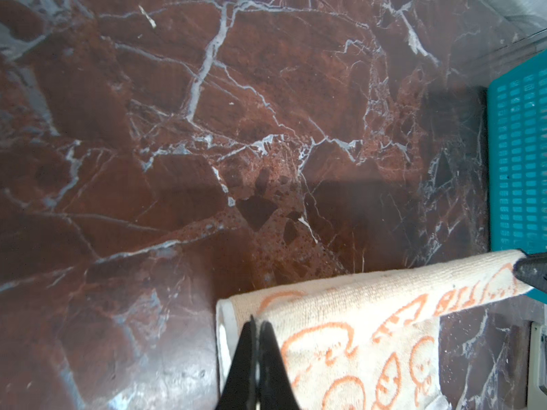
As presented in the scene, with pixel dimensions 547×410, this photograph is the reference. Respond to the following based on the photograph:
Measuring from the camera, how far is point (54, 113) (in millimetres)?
107

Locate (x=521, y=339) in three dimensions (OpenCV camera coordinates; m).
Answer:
(0.434, 0.221, 0.437)

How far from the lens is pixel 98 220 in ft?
0.38

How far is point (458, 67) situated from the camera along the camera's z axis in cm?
32.6

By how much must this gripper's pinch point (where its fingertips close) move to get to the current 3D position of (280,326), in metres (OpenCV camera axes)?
(0.010, 0.001, 0.012)

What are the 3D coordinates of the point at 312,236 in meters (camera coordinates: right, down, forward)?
(0.031, 0.024, 0.192)

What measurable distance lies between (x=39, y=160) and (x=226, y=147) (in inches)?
3.80

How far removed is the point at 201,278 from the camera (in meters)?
0.14

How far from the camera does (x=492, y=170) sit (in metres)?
0.36

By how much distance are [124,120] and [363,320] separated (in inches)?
6.64

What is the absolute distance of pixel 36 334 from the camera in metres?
0.10

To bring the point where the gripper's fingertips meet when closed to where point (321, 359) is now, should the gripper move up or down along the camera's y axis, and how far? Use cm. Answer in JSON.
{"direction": "down", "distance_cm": 5.7}

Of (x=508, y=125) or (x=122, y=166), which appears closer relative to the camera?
(x=122, y=166)

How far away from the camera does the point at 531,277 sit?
8.02 inches

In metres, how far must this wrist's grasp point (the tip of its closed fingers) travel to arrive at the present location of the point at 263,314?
0.01

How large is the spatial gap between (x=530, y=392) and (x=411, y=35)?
0.60 metres

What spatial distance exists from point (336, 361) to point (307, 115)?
18.3 centimetres

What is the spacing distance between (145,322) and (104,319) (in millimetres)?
20

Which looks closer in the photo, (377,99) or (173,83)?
(173,83)

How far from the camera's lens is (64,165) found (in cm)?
10.9

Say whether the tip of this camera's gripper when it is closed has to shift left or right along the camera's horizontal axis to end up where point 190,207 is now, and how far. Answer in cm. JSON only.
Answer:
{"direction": "left", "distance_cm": 4.5}

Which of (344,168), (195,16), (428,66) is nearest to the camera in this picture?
(195,16)

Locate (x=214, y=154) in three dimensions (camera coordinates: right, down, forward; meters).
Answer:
(-0.039, -0.031, 0.149)

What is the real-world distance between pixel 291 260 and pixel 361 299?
0.200 feet

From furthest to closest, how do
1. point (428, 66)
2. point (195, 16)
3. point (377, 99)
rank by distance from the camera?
point (428, 66) > point (377, 99) > point (195, 16)

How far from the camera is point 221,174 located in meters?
0.15
